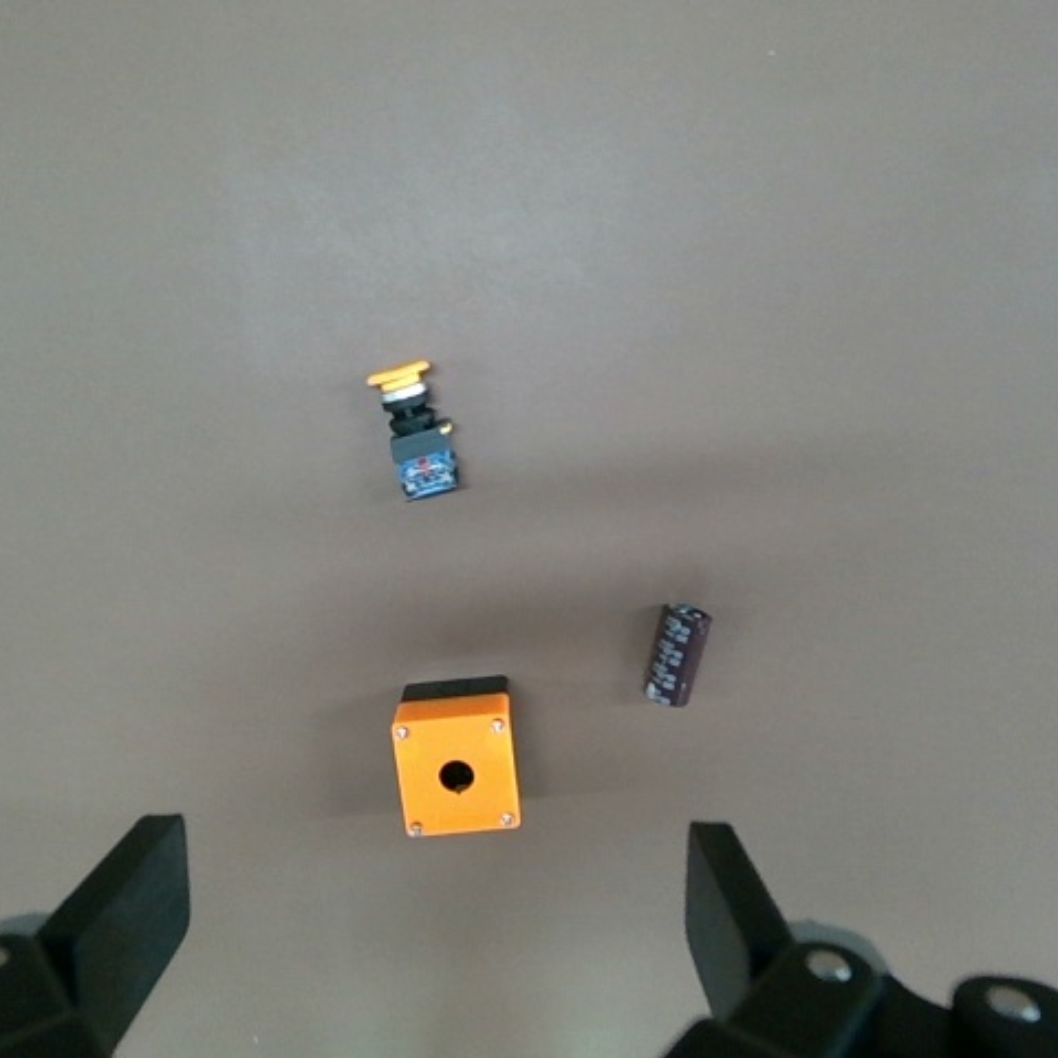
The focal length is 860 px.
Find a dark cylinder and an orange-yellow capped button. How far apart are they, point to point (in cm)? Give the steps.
Dark cylinder: at (679, 655), depth ≈ 54.3 cm
Orange-yellow capped button: at (417, 430), depth ≈ 51.3 cm
Gap in the image plane ≈ 21.5 cm
Depth gap = 54.3 - 51.3 = 3.0 cm
Straight-line distance = √(gap in the image plane² + depth gap²) = √(21.5² + 3.0²) = 21.7 cm
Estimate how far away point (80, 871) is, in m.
0.610
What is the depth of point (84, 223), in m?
0.508
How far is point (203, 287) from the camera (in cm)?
51.6
